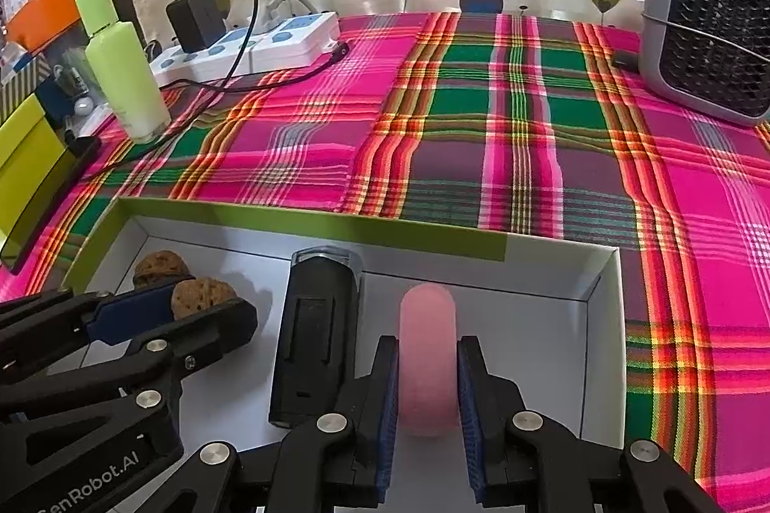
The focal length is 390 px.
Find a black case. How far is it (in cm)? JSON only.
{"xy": [318, 333], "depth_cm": 12.2}
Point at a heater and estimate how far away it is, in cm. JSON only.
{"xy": [718, 27], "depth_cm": 15.8}
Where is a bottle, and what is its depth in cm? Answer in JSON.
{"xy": [124, 74], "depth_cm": 21.4}
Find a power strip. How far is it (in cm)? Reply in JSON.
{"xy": [252, 42], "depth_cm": 29.2}
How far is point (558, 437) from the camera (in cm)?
6.9
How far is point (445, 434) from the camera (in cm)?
10.8
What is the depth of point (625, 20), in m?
0.32
